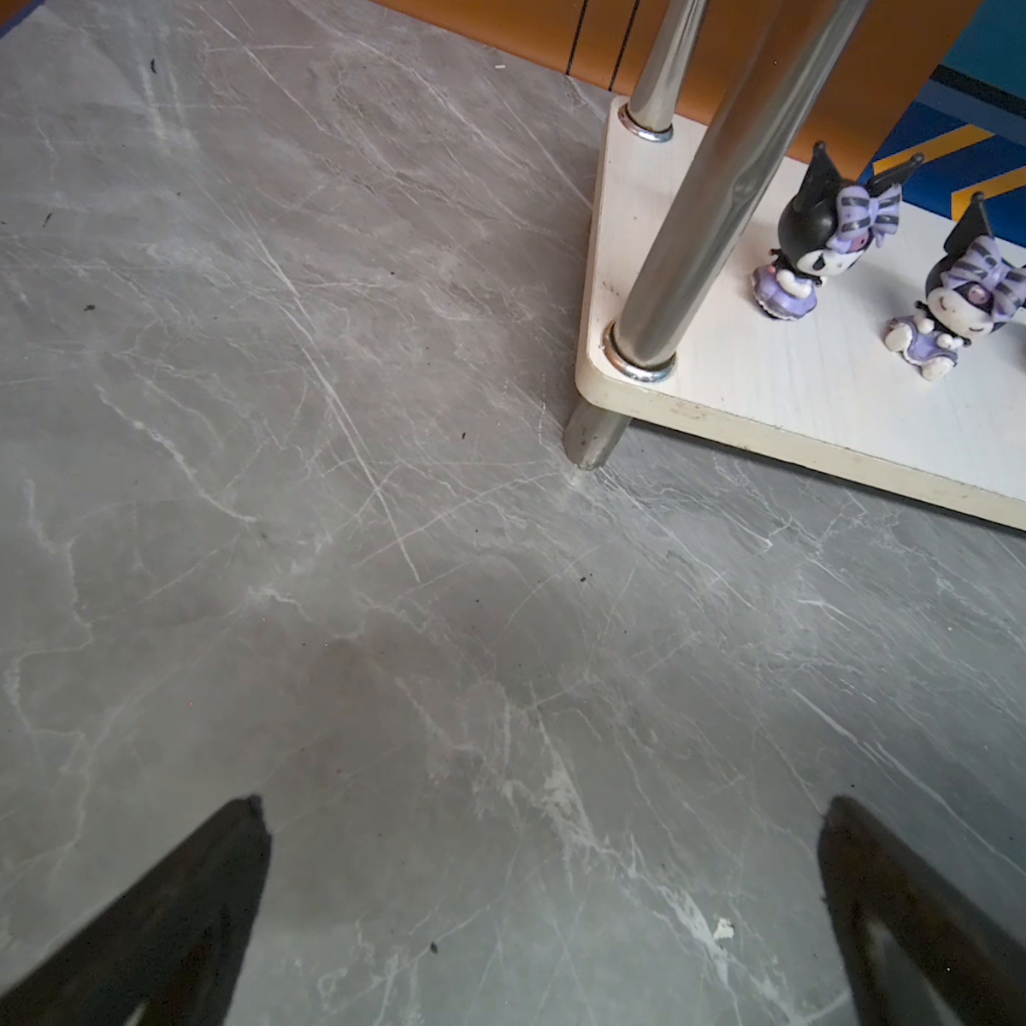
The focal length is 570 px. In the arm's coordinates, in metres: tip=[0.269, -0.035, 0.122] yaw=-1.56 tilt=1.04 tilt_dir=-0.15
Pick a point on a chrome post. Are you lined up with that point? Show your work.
Chrome post: at (772, 97)
Spot straight below the gripper: (446, 860)
Offset right in the picture ≈ 0.047 m
Offset up in the picture ≈ 0.147 m
Picture right, in the arm's axes = (cos(yaw), sin(yaw)) = (cos(-1.56), sin(-1.56)) = (0.011, -1.000)
Picture up, in the arm's axes = (-sin(yaw), cos(yaw)) = (1.000, 0.011)
Move = offset right · picture right + offset up · picture up = 0.047 · (0.011, -1.000) + 0.147 · (1.000, 0.011) = (0.148, -0.045) m
Target = tip + move = (0.269, -0.035) + (0.148, -0.045) = (0.417, -0.080) m
Length of the move = √(0.148² + (-0.045)²) = 0.155 m
Lined up (within 0.02 m)? 0.155 ≥ 0.02, so no
